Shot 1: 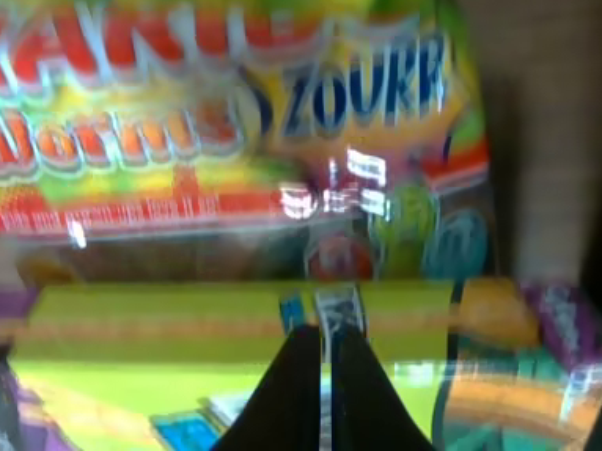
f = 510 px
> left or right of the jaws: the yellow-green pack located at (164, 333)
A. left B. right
A
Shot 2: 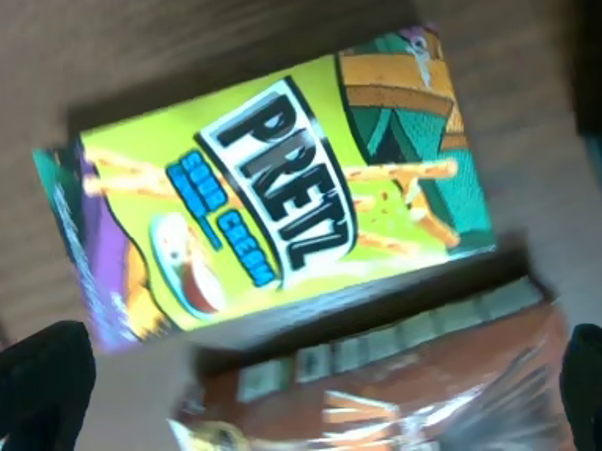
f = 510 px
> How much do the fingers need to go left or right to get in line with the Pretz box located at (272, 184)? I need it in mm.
17 mm left
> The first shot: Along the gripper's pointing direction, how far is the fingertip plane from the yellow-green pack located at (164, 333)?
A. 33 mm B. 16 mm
B
